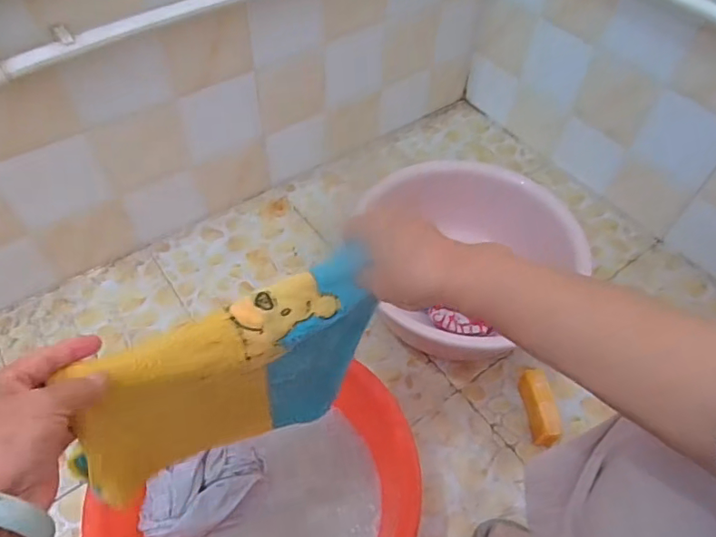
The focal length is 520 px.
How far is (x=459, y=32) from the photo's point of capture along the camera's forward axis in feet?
3.712

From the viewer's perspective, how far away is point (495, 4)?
106.6cm

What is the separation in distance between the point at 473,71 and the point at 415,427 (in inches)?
33.17

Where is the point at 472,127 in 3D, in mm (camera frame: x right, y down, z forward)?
(273, -337, 1240)

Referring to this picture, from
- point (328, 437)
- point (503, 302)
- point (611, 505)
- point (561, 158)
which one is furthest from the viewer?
point (561, 158)

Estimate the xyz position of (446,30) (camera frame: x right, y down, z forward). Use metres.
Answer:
(0.190, -0.514, 1.122)

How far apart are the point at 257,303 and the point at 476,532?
1.657ft

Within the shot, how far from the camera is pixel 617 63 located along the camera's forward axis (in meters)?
0.944

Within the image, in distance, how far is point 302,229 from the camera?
1085mm

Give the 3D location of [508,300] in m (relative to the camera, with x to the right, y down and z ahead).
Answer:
(0.099, 0.021, 0.343)

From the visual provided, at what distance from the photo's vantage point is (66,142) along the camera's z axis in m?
0.785

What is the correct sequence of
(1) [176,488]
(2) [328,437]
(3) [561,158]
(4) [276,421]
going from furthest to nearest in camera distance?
1. (3) [561,158]
2. (2) [328,437]
3. (1) [176,488]
4. (4) [276,421]

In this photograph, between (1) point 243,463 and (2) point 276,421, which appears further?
(1) point 243,463

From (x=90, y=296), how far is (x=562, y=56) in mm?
1019

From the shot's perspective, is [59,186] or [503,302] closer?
[503,302]

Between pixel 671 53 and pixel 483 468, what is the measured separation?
2.413ft

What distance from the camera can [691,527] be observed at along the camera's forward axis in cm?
33.8

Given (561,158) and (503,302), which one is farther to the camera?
(561,158)

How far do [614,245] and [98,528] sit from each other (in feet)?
3.208

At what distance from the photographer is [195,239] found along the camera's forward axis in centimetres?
104.8

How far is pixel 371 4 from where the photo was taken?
0.933 m

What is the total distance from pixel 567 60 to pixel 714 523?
0.927 meters

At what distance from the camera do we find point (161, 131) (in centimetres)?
86.8
